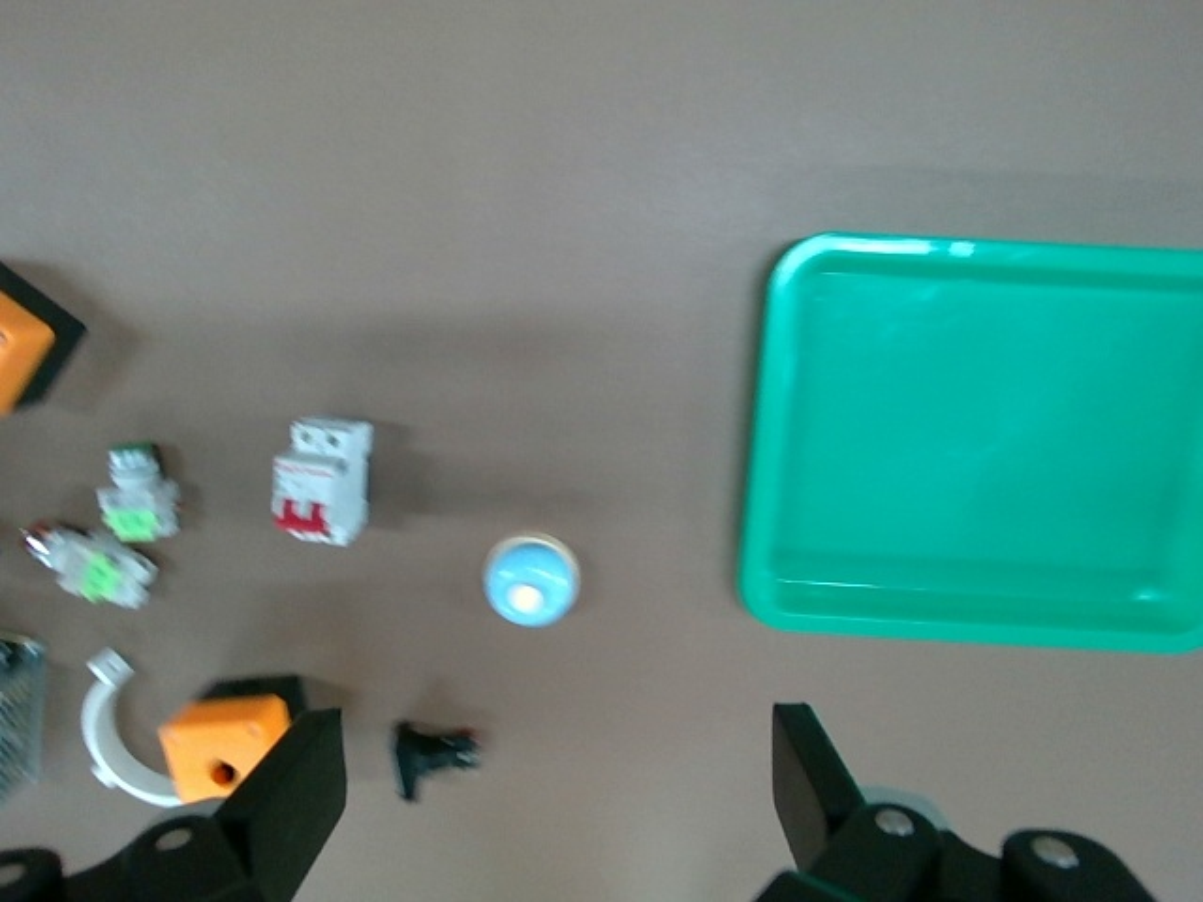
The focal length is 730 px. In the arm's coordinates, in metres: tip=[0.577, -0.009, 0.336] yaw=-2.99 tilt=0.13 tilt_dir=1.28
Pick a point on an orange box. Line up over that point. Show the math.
Orange box: pixel (215, 741)
Spot straight below the gripper: (612, 425)
Error right in the image ≈ -0.272 m
Error up in the image ≈ -0.206 m
Image right, in the arm's axes = (cos(yaw), sin(yaw)) = (cos(-2.99), sin(-2.99)) = (-0.989, -0.151)
Image up, in the arm's axes = (-sin(yaw), cos(yaw)) = (0.151, -0.989)
Move = error right × image right + error up × image up = -0.272 × (-0.989, -0.151) + (-0.206) × (0.151, -0.989) = (0.238, 0.245) m
New position = tip + move = (0.577, -0.009) + (0.238, 0.245) = (0.815, 0.236) m
Distance to move = √(0.238² + 0.245²) = 0.342 m
Already lined up (within 0.02 m)? 0.342 ≥ 0.02, so no
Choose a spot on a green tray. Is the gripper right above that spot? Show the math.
Green tray: pixel (974, 468)
Spot straight below the gripper: (612, 425)
Error right in the image ≈ 0.247 m
Error up in the image ≈ -0.031 m
Image right, in the arm's axes = (cos(yaw), sin(yaw)) = (cos(-2.99), sin(-2.99)) = (-0.989, -0.151)
Image up, in the arm's axes = (-sin(yaw), cos(yaw)) = (0.151, -0.989)
Move = error right × image right + error up × image up = 0.247 × (-0.989, -0.151) + (-0.031) × (0.151, -0.989) = (-0.249, -0.007) m
New position = tip + move = (0.577, -0.009) + (-0.249, -0.007) = (0.328, -0.016) m
Distance to move = √((-0.249)² + (-0.007)²) = 0.249 m
Lined up (within 0.02 m)? 0.249 ≥ 0.02, so no
